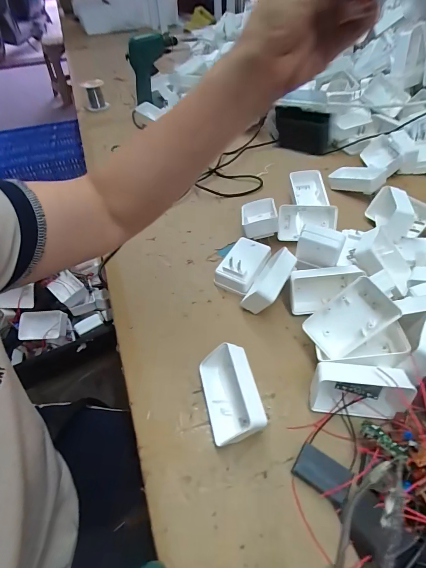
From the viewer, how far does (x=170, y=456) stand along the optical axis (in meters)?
0.304

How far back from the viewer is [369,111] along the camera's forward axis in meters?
0.679

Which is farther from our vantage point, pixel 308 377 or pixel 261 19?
pixel 308 377

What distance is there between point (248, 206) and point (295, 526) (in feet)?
1.439

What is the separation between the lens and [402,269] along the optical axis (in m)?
0.433

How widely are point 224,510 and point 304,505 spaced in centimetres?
7.3

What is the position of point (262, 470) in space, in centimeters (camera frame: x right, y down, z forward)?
(4.9, 18.2, 29.5)

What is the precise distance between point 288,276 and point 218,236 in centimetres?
16.5

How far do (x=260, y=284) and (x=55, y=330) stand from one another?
0.452 m

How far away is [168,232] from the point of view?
0.525 meters

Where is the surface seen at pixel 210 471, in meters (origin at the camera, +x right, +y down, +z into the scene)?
(-0.002, 0.182, 0.296)

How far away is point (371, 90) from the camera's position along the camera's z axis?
69.2 cm

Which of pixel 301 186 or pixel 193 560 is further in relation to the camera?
pixel 301 186

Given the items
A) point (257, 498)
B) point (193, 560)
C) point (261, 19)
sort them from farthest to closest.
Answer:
point (257, 498), point (193, 560), point (261, 19)

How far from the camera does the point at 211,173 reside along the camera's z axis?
2.103 feet

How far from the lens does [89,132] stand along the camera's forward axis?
0.813 meters

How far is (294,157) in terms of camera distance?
0.640m

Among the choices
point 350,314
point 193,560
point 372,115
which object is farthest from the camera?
point 372,115

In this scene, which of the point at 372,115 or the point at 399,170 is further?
the point at 372,115

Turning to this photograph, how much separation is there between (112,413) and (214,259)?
32.9 cm

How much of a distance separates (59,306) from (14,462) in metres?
0.461

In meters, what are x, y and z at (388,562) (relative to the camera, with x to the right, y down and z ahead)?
(0.080, 0.127, 0.139)

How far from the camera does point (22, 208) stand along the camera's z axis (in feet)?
0.828
